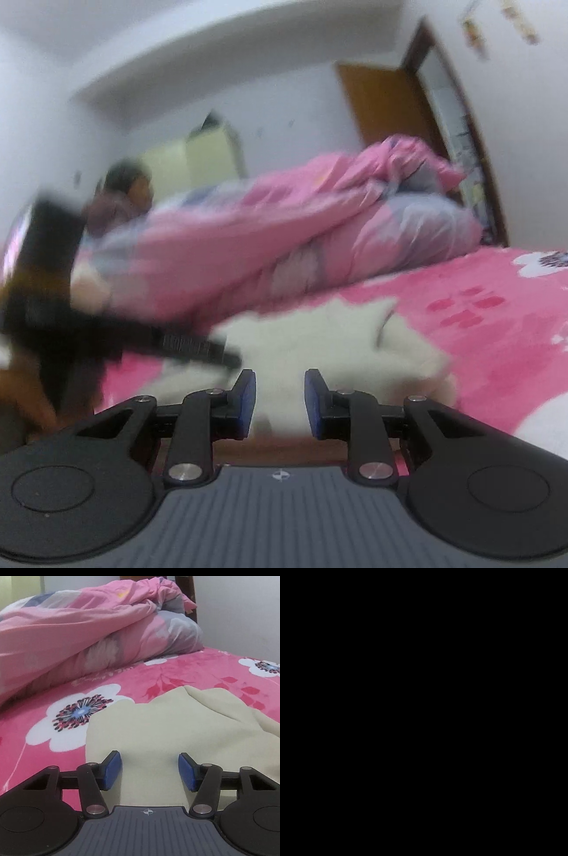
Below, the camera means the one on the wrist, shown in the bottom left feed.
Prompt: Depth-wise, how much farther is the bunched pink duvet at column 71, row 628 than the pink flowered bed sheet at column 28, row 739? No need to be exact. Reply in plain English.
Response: The camera's distance to the bunched pink duvet at column 71, row 628 is greater than its distance to the pink flowered bed sheet at column 28, row 739 by 86 mm.

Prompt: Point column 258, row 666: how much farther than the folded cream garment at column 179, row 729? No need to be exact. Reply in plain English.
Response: In this image, point column 258, row 666 is behind the folded cream garment at column 179, row 729 by roughly 349 mm.

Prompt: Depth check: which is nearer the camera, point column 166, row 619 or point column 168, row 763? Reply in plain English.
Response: Of point column 166, row 619 and point column 168, row 763, the one in front from the camera's view is point column 168, row 763.

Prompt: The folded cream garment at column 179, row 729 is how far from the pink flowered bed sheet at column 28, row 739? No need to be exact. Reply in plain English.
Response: The distance separating the pink flowered bed sheet at column 28, row 739 and the folded cream garment at column 179, row 729 is roughly 316 mm.

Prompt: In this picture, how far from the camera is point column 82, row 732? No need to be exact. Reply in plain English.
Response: The distance between the camera and point column 82, row 732 comes out to 322 mm.

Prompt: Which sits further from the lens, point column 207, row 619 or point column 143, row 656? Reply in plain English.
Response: Of the pair point column 143, row 656 and point column 207, row 619, the one farther out is point column 207, row 619.

